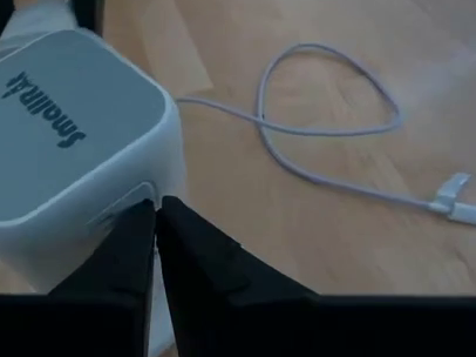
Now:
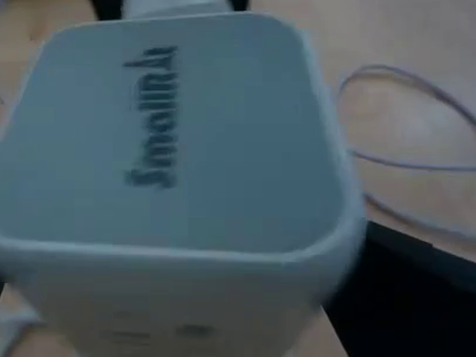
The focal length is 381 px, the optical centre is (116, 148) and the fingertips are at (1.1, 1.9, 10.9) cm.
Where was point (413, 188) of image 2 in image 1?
[321, 154]
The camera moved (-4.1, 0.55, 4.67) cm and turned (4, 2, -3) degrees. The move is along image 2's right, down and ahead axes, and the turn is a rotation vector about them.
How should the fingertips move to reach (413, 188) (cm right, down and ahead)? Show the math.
Same point in image 1: (321, 154)
Lens distortion: small
Without the rotation = (321, 154) rotated by (-4, -2, 3) degrees = (304, 191)
Parallax in x = 304 - 413 = -109 px
Pixels from centre = 304 - 116 = 188 px
Depth = (focal length * move right - pixels from centre * move ahead) / parallax = (381 * (-4.1) - 188 * 4.67) / (-109) = (-1562.1 - 877.96) / (-109) = -2440.06 / (-109) = 22.4 cm
Right of the camera ~ 17.8 cm
Down from the camera ~ 2.4 cm
From the fingertips = (right, down, depth) - fingertips = (17.8, 2.4, 22.4) - (1.1, 1.9, 10.9) = (16.7, 0.5, 11.5) cm
Between the fingers? no
